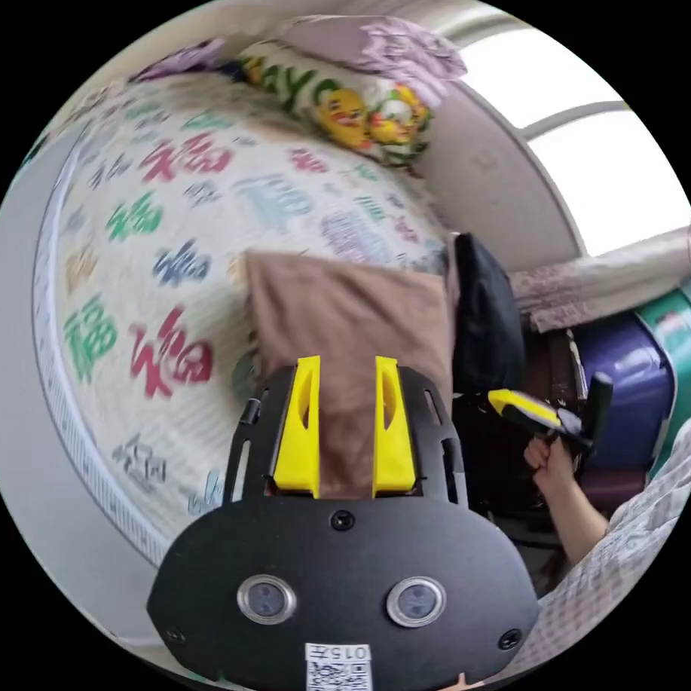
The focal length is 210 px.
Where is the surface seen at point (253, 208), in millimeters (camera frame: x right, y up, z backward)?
(-161, 243, -309)

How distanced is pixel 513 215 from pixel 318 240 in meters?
0.891

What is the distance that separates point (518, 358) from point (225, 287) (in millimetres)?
625

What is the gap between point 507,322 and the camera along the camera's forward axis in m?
0.408

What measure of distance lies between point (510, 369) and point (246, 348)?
1.773ft

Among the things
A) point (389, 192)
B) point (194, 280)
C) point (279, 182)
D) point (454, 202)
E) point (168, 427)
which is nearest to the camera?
point (168, 427)

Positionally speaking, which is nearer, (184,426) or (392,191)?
(184,426)

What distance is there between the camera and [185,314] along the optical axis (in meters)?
0.222

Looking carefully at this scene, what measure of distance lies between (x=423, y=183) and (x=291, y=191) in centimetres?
79.0

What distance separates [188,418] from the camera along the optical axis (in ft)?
0.657

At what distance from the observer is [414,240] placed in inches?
23.21

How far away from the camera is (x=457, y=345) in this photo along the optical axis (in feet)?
1.318

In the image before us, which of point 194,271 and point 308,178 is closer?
point 194,271

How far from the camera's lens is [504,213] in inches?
25.87

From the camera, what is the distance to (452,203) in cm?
78.2

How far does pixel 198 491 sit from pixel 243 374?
162 mm

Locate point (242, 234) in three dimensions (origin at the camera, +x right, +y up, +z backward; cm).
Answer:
(-16.3, 17.6, -28.7)

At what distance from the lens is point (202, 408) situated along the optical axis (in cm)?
21.2

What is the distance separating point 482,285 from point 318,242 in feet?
1.170

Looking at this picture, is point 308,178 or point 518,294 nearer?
point 308,178

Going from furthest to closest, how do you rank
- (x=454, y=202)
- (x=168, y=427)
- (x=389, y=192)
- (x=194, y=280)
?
(x=454, y=202) > (x=389, y=192) > (x=194, y=280) > (x=168, y=427)

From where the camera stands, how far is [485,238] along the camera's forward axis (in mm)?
761

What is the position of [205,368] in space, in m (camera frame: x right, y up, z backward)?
(-0.171, -0.027, -0.224)
